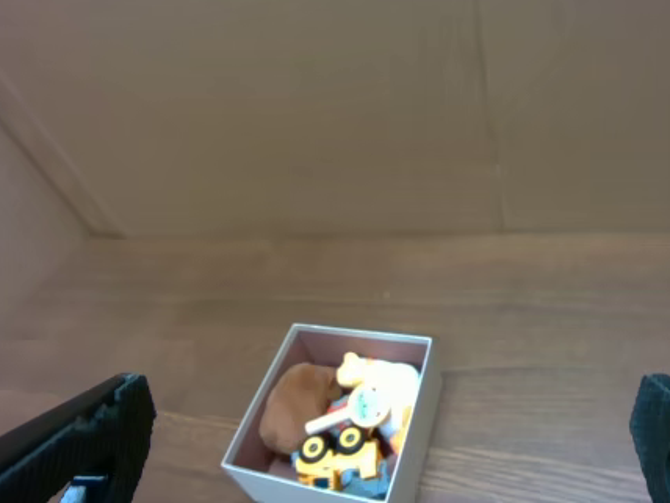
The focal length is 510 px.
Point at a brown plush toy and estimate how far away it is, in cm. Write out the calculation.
Location: (304, 392)
Opposite edges: (264, 444), (326, 367)
Apparent size = sqrt((326 - 264)**2 + (444 - 367)**2) = 99 px
Physical size ~ 11.1 cm
Depth = focal length * physical size / apparent size = 510 * 11.1 / 99 = 57.2 cm
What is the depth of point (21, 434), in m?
0.069
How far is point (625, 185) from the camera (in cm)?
73.6
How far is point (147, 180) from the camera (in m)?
0.984
